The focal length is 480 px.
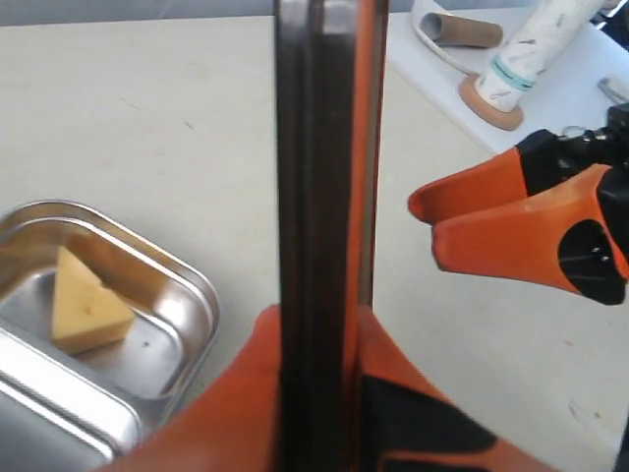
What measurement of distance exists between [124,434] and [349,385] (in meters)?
0.249

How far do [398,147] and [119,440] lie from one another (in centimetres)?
52.0

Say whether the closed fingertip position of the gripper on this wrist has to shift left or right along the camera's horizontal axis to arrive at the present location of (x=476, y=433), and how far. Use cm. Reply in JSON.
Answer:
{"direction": "right", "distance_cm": 2.1}

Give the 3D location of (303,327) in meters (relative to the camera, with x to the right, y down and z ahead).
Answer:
(-0.002, 0.017, 0.074)

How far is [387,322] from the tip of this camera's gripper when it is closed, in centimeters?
35.5

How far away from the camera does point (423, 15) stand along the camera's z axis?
106.7cm

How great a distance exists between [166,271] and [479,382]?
12.27 inches

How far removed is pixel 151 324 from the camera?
0.356 meters

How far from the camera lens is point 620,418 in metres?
0.521

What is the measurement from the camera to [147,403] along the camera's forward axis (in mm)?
281

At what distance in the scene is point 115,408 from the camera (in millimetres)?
277

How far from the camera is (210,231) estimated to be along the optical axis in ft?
1.448

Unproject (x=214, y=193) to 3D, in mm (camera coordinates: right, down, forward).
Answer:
(-97, -21, 474)

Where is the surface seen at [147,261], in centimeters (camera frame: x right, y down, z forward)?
(-11.4, 3.2, 33.5)

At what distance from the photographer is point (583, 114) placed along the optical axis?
1135mm

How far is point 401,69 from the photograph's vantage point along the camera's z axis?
2.881ft

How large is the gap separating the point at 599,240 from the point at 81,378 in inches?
10.69

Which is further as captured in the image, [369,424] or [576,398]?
[576,398]

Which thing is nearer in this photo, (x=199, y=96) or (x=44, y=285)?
(x=44, y=285)

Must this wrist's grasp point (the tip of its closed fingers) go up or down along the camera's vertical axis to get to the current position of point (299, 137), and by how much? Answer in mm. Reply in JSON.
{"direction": "up", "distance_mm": 42}

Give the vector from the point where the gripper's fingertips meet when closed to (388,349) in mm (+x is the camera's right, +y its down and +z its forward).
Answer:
(13, -6, -27)

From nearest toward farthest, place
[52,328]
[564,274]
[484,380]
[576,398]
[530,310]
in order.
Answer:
[564,274] < [52,328] < [484,380] < [576,398] < [530,310]

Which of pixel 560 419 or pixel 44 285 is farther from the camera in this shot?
pixel 560 419

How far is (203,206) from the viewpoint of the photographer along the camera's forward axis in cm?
45.7

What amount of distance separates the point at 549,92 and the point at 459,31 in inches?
10.87

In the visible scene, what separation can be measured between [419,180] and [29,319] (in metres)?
0.481

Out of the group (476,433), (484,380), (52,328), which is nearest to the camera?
(476,433)
